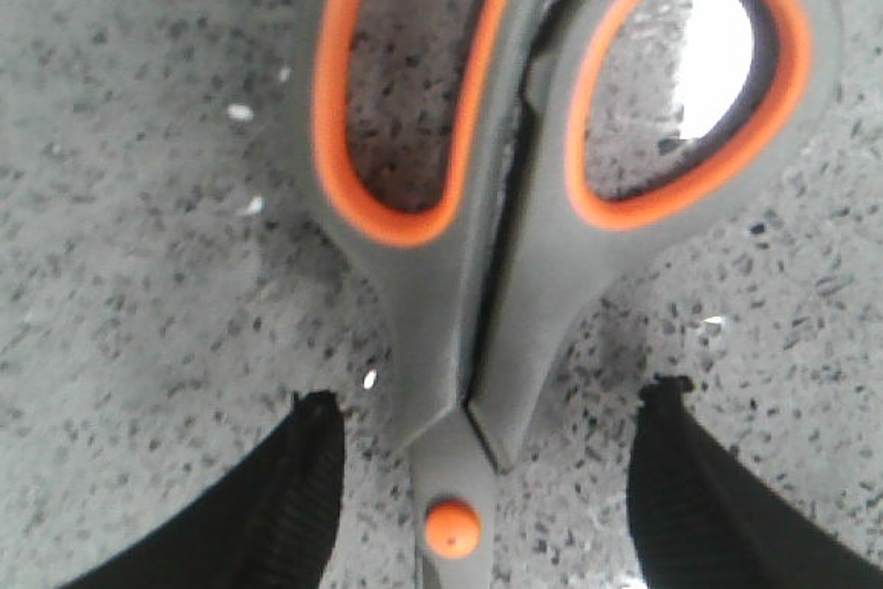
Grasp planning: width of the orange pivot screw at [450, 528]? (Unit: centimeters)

1.0 cm

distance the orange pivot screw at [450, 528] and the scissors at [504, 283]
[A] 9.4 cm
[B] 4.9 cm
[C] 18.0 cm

[B]

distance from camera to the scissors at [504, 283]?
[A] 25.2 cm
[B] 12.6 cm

[B]

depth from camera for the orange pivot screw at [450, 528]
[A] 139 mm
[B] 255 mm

[A]

